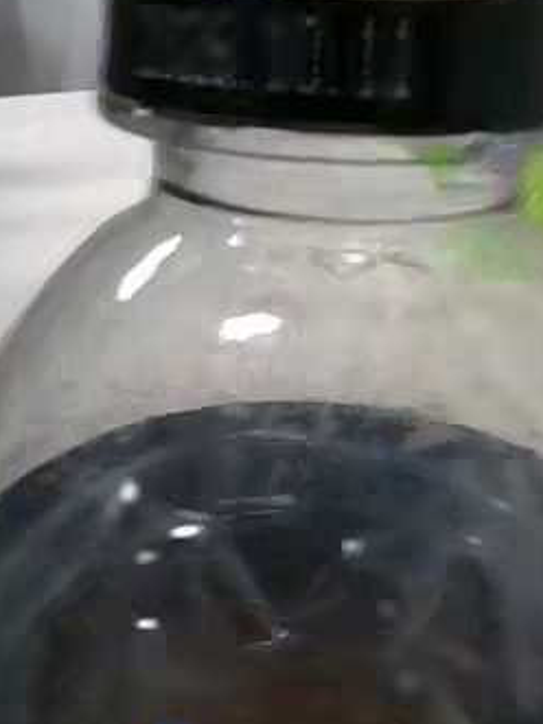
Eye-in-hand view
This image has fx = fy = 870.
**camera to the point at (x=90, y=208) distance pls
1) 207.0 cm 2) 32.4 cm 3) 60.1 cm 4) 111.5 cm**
3

